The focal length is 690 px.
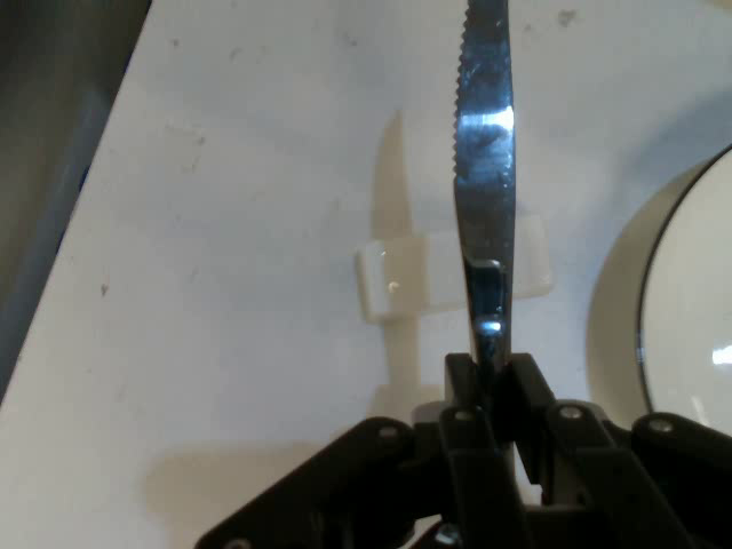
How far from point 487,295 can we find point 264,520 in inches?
3.37

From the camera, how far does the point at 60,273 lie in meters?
0.306

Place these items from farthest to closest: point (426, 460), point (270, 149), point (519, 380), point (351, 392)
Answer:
point (270, 149), point (351, 392), point (519, 380), point (426, 460)

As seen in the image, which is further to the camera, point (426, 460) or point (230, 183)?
point (230, 183)

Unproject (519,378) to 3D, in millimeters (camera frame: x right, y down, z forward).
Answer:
(36, 24, 161)

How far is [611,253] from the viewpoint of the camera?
0.285 m

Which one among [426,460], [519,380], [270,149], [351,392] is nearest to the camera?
[426,460]

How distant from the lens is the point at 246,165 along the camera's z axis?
308mm

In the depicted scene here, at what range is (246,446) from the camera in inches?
11.20

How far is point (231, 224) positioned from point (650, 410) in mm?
184

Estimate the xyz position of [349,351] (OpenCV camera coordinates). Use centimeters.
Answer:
(-0.7, 3.3, 28.8)

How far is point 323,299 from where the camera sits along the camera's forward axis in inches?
11.55

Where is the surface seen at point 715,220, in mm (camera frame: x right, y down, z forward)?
(135, -21, 271)

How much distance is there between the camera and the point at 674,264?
0.869ft

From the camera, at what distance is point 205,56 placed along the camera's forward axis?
0.319 m

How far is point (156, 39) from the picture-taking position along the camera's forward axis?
0.323m

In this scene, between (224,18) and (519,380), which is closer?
(519,380)

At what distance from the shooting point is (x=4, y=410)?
0.297 m

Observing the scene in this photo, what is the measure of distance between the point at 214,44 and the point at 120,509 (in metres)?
0.207

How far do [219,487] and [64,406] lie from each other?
75mm

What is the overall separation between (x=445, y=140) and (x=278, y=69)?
83 millimetres

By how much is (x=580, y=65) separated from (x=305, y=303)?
0.157 m

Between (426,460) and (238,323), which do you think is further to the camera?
(238,323)
